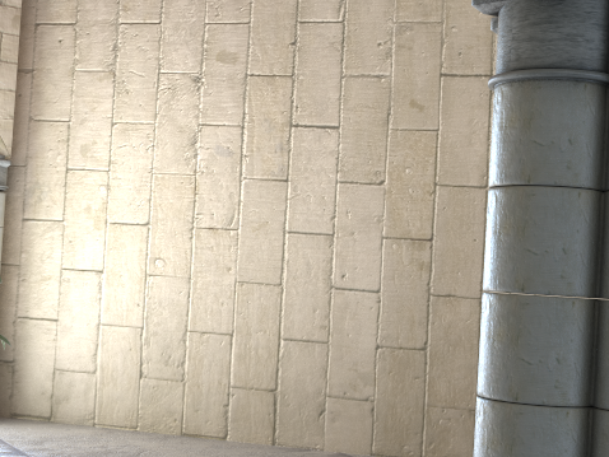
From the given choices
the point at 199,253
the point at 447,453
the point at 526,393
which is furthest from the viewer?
the point at 199,253

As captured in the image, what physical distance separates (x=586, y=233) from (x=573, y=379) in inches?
12.2

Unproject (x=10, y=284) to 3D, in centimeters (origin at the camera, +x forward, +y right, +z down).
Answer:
(767, -201, 38)

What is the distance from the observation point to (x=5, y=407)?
25.0 ft

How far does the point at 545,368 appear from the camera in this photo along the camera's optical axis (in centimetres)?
238

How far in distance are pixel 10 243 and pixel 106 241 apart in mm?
712

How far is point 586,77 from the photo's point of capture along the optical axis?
2.40 metres

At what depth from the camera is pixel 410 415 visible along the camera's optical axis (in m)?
6.94

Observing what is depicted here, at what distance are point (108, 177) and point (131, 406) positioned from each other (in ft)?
5.03

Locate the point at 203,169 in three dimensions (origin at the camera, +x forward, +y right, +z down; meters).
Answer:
(7.37, -0.66, -0.38)

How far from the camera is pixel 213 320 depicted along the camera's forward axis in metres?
7.29

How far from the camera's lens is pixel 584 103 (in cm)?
242

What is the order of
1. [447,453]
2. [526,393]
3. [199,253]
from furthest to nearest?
1. [199,253]
2. [447,453]
3. [526,393]

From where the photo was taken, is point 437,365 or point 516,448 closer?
point 516,448

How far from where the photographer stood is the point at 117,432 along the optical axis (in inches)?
286

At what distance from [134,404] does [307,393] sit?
3.88 feet

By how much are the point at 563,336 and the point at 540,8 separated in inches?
27.6

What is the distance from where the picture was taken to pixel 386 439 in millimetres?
6965

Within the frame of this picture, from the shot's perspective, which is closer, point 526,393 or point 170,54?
point 526,393

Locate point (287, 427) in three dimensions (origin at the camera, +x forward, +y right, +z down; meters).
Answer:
(7.13, -0.11, 1.26)

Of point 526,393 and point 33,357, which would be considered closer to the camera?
point 526,393

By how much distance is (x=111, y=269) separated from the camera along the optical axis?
24.6 feet

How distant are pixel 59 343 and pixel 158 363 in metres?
0.73
